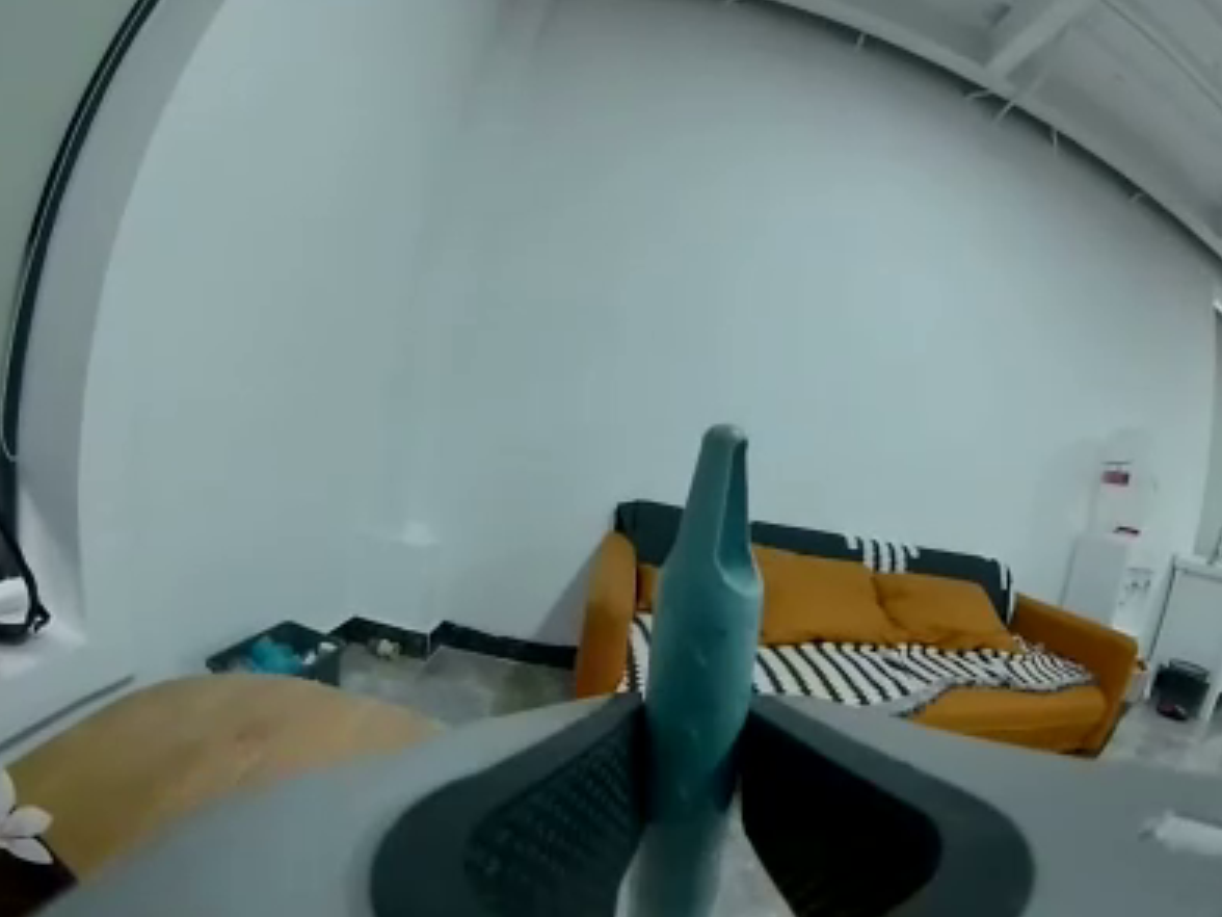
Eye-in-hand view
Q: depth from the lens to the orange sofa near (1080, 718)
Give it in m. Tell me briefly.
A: Maybe 1.019 m.
